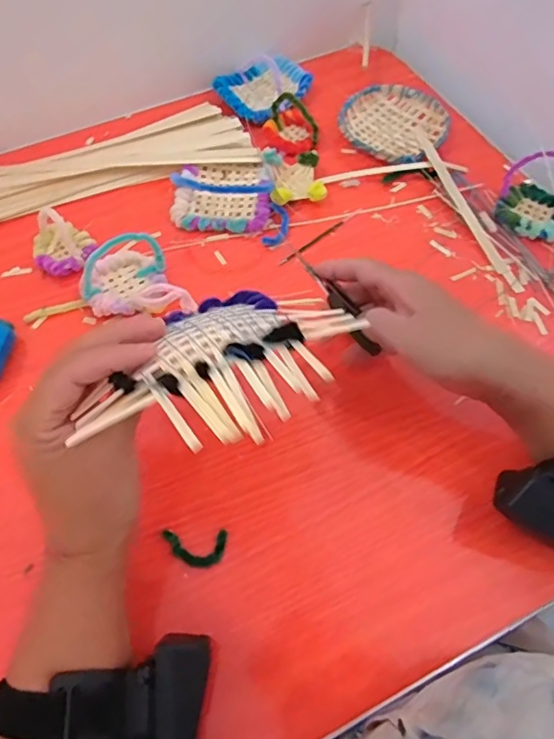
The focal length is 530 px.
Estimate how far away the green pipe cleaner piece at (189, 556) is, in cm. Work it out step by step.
Endpoints: (161, 535), (228, 535)
True span ~ 4.5 cm
Apparent span = 228 - 161 = 67 px
Depth = focal length * true span / apparent span = 530 * 4.5 / 67 = 35.6 cm
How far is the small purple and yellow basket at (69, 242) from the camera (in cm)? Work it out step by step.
Endpoints: (38, 212), (93, 250)
True span ~ 6.0 cm
Apparent span = sqrt((93 - 38)**2 + (250 - 212)**2) = 67 px
Depth = focal length * true span / apparent span = 530 * 6.0 / 67 = 47.5 cm
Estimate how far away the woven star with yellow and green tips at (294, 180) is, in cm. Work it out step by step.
Endpoints: (262, 160), (318, 160)
True span ~ 5.4 cm
Apparent span = 318 - 262 = 56 px
Depth = focal length * true span / apparent span = 530 * 5.4 / 56 = 51.1 cm
